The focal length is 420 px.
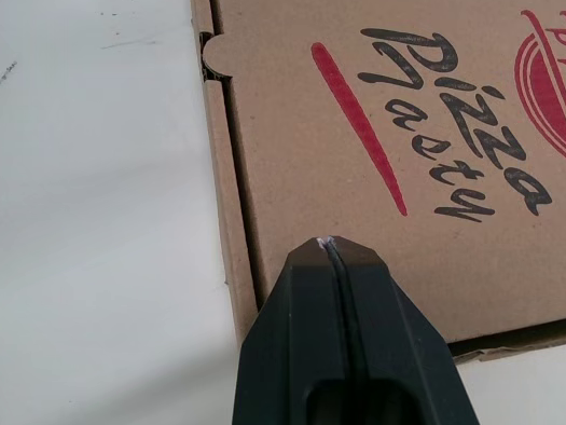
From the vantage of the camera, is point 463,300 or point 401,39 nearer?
point 463,300

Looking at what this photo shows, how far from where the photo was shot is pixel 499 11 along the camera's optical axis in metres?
0.142

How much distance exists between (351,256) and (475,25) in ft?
0.343

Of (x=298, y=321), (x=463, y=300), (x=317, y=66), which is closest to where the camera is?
(x=298, y=321)

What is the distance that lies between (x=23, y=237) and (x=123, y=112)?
0.190ft

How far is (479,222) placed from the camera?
0.109 m

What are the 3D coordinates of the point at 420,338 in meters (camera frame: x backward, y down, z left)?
(-0.065, 0.020, -0.021)

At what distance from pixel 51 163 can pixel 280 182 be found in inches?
3.83

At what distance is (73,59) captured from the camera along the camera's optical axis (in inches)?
6.79

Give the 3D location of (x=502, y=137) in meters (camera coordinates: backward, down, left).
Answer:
(-0.122, -0.022, -0.065)

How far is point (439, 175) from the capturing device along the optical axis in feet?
0.372

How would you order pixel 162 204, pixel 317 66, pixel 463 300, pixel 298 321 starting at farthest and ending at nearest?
pixel 162 204 > pixel 317 66 > pixel 463 300 > pixel 298 321

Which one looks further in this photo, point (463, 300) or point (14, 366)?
point (14, 366)

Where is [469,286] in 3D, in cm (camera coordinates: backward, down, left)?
(-10.3, 1.8, -4.6)

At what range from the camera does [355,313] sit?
0.218 feet

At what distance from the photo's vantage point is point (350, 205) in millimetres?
106

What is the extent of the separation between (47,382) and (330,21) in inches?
5.54

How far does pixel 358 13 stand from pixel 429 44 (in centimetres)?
2.5

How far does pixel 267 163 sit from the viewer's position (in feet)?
0.357

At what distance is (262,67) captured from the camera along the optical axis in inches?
4.74

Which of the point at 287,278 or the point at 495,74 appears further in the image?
the point at 495,74

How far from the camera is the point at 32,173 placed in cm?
15.3

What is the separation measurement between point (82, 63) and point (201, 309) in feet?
0.367
